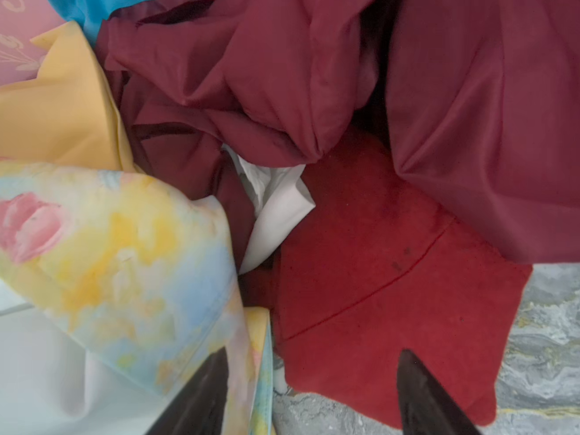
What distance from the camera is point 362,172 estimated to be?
16.7cm

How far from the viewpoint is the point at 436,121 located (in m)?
0.124

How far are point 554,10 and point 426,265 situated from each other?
0.145m

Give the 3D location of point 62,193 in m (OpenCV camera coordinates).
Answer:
(-0.113, -0.012, 0.159)

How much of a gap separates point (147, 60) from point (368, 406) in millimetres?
224

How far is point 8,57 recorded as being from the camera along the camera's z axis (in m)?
0.348

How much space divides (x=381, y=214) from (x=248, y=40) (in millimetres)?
104

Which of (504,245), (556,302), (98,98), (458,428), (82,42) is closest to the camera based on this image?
(458,428)

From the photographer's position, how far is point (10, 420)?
0.153m

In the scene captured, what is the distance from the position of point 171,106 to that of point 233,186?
0.212 ft

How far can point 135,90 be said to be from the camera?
9.07 inches

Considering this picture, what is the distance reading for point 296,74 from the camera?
0.412 ft

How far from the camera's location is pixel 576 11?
0.470 ft

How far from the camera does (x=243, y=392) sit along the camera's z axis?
173 millimetres

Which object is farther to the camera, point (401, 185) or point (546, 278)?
point (546, 278)

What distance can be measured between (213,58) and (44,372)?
163 millimetres

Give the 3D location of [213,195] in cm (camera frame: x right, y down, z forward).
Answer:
(-5.0, -1.4, 20.4)

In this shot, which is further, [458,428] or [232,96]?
[232,96]

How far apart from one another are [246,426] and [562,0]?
0.913 feet

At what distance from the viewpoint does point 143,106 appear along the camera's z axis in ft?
0.716

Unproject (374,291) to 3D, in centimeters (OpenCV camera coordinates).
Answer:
(4.6, 3.6, 15.8)

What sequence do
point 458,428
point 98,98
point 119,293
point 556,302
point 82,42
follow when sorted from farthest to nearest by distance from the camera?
point 82,42
point 98,98
point 556,302
point 119,293
point 458,428

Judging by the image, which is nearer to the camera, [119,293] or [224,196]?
[119,293]
